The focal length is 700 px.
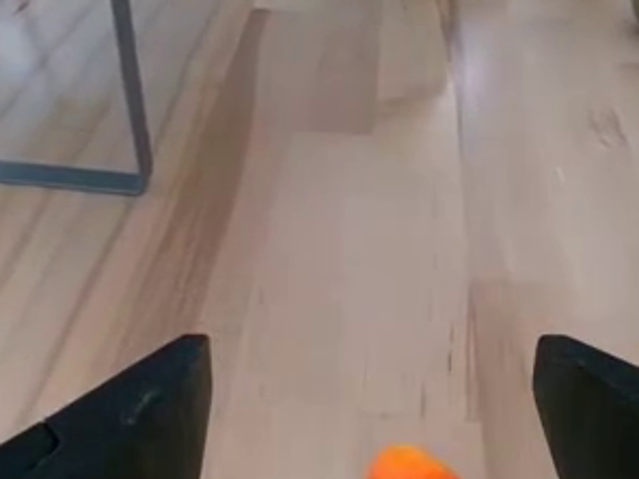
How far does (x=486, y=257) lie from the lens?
1.035 ft

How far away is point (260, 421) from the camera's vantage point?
25.0 cm

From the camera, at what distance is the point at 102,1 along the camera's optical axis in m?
0.51

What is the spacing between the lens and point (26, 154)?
1.207ft

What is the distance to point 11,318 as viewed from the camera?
0.930 ft

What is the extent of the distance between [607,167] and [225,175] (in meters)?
0.20

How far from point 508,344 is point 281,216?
12.0cm

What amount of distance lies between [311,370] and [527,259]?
0.12m

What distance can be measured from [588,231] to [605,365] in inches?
10.05

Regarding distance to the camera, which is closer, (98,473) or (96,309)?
(98,473)

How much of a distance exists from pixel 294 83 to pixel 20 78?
16.7 cm

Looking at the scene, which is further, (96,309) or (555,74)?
(555,74)

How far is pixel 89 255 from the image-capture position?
0.31m

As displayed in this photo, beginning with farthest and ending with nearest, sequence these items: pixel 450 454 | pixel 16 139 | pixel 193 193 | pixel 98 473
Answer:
1. pixel 16 139
2. pixel 193 193
3. pixel 450 454
4. pixel 98 473

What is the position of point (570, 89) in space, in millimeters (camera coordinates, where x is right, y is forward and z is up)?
(152, 426, 91)

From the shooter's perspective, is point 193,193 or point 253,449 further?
point 193,193

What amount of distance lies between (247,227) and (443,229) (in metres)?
0.09

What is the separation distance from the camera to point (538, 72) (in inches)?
17.35

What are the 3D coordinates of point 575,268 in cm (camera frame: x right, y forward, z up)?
(11.4, 31.1, -1.3)

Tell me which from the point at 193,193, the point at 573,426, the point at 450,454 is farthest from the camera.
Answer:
the point at 193,193

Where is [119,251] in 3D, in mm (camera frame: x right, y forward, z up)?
(-90, 314, -5)

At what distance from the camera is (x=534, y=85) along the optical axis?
427mm

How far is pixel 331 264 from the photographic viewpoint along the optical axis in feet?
1.02
